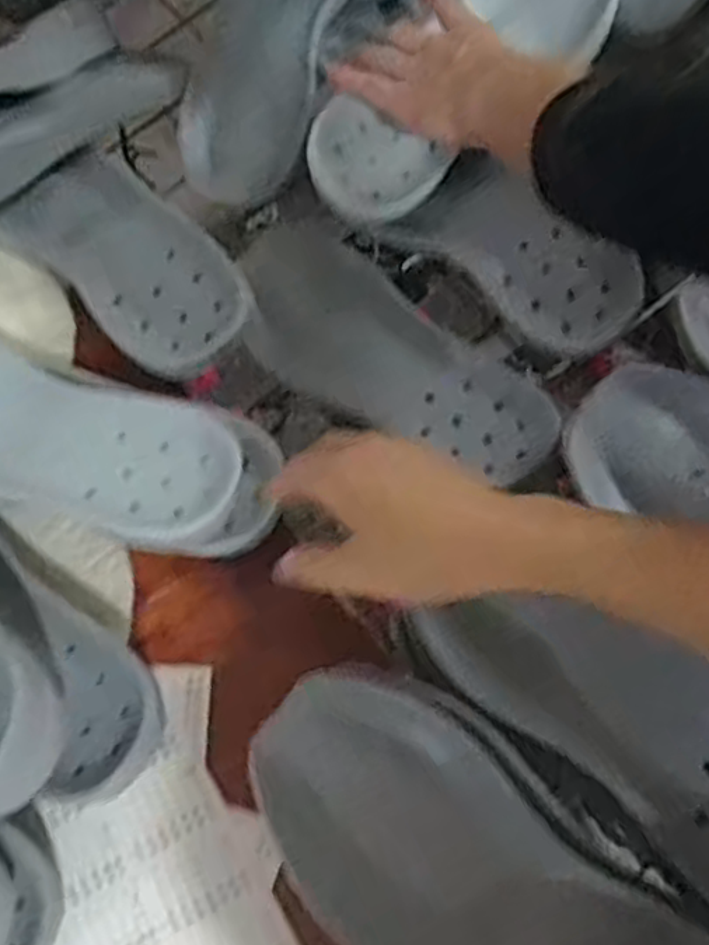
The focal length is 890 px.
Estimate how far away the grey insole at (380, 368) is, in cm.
61.8
